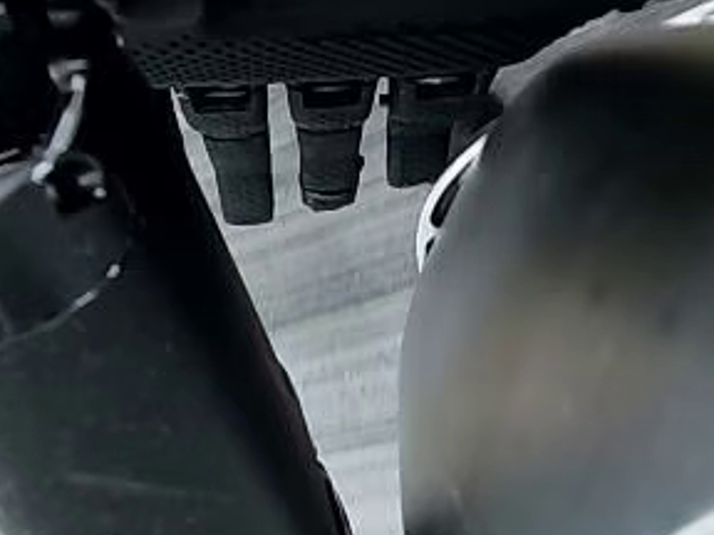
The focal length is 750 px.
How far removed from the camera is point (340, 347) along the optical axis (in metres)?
0.655

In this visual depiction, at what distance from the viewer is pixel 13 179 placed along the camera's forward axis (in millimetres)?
52

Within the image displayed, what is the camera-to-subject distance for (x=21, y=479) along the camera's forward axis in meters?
0.062

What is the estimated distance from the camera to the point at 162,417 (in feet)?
0.211

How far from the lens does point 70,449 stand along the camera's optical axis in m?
0.062

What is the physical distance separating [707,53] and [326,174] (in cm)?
8.6

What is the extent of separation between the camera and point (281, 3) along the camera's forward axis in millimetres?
61

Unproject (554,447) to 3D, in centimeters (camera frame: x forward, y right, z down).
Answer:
(9.7, 2.4, 2.2)

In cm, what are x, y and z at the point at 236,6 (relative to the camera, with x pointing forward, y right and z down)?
(6.0, -1.0, -2.1)

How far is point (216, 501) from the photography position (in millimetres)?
70

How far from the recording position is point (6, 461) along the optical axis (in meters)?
0.061

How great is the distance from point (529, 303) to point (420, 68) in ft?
0.133

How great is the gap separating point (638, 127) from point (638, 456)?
1.73 inches

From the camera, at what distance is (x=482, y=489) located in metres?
0.104

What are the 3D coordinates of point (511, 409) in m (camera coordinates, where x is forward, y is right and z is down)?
(0.103, 0.020, 0.019)

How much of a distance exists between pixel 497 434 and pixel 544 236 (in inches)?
1.11

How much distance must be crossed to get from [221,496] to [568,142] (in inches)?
2.91

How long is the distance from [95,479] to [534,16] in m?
0.056
